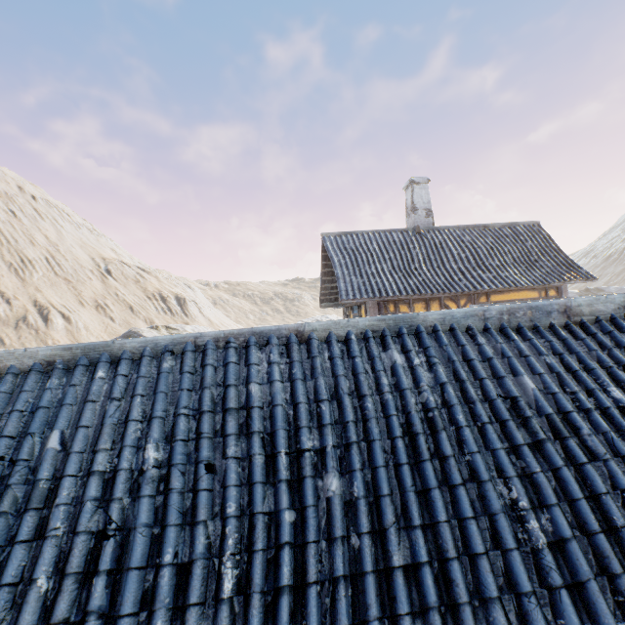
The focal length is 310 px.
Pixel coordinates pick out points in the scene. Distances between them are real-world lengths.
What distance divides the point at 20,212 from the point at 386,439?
3419 inches

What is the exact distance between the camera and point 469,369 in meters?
2.92

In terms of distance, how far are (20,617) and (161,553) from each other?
724 mm

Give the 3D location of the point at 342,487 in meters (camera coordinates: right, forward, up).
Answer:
(0.22, 2.30, -1.29)

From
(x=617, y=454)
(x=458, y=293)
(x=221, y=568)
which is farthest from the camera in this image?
(x=458, y=293)

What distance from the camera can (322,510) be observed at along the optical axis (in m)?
2.21

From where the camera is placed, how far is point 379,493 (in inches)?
89.0

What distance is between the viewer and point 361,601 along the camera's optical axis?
1.91 m

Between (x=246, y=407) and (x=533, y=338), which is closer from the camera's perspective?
(x=246, y=407)

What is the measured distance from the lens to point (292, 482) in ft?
7.55

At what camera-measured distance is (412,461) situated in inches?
95.6

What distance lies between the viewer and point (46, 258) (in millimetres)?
55781

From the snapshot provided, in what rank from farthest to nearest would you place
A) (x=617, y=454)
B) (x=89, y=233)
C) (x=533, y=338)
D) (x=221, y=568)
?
(x=89, y=233) > (x=533, y=338) > (x=617, y=454) > (x=221, y=568)

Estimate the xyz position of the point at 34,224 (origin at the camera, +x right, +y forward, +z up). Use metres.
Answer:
(-55.84, 62.81, 17.76)

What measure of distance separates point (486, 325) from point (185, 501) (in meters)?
3.13

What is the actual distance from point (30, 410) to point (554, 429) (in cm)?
428

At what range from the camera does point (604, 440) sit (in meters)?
2.54

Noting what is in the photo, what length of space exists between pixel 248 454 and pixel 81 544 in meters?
1.10

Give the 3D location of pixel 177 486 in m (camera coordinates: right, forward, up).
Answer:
(-0.95, 2.19, -1.22)

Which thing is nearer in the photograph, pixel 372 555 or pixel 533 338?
pixel 372 555

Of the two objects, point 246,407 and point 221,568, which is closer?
point 221,568

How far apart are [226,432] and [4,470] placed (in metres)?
1.56

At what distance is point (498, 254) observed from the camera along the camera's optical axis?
13.1m
